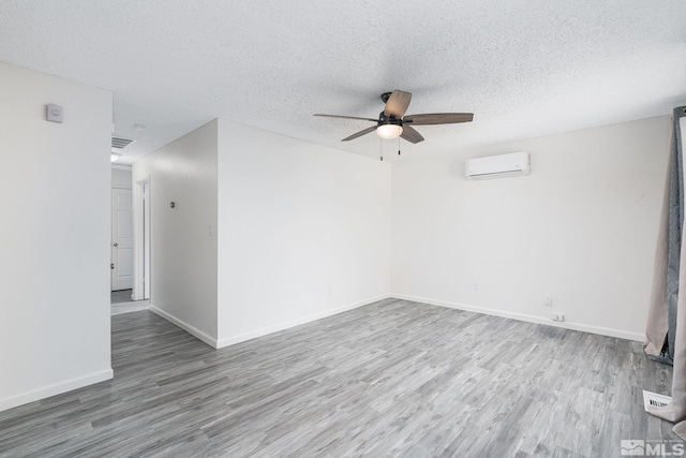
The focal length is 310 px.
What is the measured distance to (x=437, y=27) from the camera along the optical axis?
75.1 inches

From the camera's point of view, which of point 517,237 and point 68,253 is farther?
point 517,237

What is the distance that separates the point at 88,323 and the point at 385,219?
443 cm

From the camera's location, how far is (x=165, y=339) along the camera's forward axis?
12.2 feet

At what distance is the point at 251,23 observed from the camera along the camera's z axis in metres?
1.87

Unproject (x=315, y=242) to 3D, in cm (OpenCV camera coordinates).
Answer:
(-40, 20, 457)

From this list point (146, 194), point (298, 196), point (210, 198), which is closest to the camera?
point (210, 198)

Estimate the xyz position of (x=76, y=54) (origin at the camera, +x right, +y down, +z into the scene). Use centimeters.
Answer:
(-187, -123, 220)

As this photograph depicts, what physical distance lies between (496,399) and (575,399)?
59 centimetres

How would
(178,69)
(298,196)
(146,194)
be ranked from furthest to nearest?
(146,194) > (298,196) > (178,69)

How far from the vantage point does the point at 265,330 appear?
3.87 m

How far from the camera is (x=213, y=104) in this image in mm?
3098

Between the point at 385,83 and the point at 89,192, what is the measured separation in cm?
268

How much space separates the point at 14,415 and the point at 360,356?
2.70 metres

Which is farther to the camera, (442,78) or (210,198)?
(210,198)

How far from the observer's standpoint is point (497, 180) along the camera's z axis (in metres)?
4.63

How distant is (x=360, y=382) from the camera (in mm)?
2688

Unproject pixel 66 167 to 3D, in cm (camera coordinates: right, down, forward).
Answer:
(-227, -50, 257)

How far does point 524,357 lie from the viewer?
125 inches

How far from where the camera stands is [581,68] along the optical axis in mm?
2408

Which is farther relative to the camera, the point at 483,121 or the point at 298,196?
the point at 298,196

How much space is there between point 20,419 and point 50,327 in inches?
24.9

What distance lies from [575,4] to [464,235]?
11.7 ft
